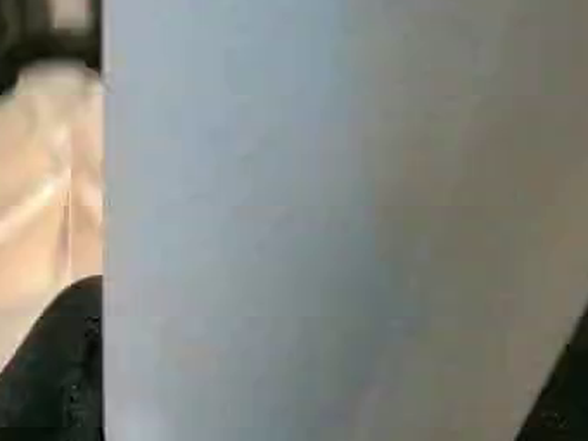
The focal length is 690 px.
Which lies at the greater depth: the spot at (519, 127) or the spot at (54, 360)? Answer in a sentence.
Looking at the spot at (519, 127) and the spot at (54, 360), the one further back is the spot at (54, 360).
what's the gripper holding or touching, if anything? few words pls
possibly a smooth grey panel, contact unclear
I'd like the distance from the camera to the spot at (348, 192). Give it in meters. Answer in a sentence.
Seen from the camera, the spot at (348, 192) lies at a depth of 0.05 metres.
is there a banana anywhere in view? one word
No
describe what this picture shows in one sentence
A blurry close-up of a smooth, pale grey surface fills most of the view, with black gripper parts at the lower corners and something beige at the left edge.
